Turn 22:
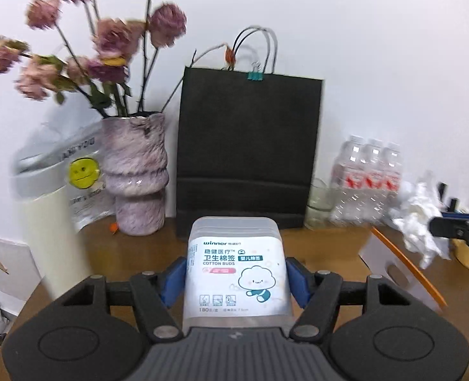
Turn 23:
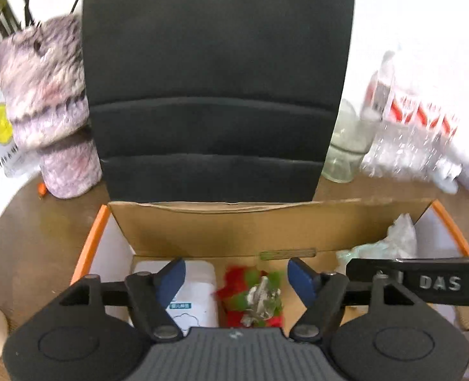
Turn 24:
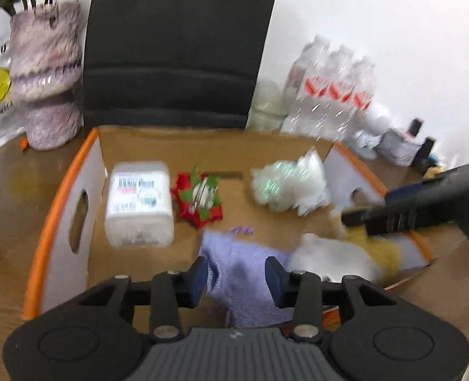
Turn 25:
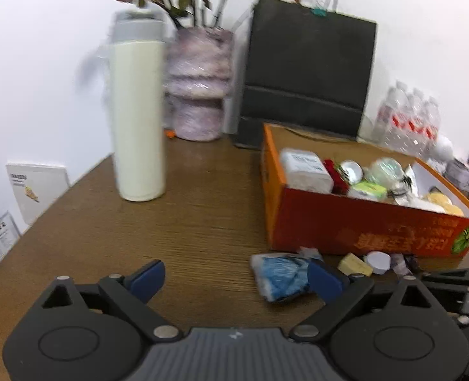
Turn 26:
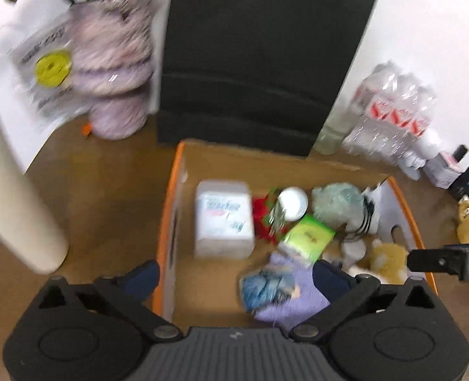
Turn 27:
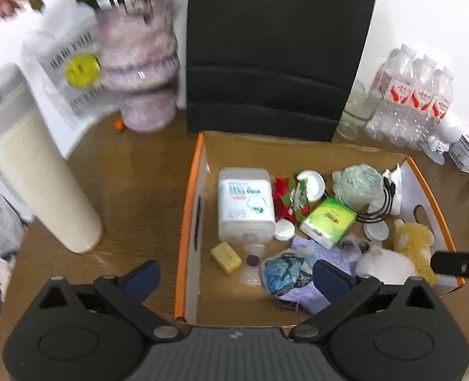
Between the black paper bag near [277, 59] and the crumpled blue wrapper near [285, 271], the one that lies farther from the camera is the black paper bag.
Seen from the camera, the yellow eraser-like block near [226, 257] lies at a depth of 10.2 inches.
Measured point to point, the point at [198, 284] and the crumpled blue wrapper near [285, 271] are 3.7 inches apart.
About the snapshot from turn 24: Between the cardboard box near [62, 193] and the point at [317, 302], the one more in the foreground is the point at [317, 302].
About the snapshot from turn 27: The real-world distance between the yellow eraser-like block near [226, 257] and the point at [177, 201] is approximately 4.4 inches.
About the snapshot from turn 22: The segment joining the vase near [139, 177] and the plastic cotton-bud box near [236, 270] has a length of 13.7 inches.
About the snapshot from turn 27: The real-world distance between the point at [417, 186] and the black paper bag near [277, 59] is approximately 11.3 inches.
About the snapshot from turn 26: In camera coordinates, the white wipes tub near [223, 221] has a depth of 10.1 inches.
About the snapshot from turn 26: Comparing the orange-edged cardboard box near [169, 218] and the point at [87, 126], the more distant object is the point at [87, 126].
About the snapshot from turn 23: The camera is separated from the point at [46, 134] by 8.2 inches.
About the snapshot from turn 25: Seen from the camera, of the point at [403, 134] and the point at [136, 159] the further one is the point at [403, 134].
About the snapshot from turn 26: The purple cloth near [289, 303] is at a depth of 8.7 inches.
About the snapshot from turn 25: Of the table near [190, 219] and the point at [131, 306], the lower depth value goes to the point at [131, 306].
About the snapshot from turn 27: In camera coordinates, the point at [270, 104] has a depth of 14.4 inches.
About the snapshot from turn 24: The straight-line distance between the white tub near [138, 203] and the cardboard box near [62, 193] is 2.8 inches.
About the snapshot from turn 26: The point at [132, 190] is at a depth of 12.4 inches.
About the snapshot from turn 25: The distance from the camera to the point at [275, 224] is 8.4 inches.
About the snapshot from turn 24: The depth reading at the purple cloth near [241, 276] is 7.9 inches.
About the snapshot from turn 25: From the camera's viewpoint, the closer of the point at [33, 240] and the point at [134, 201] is the point at [33, 240].
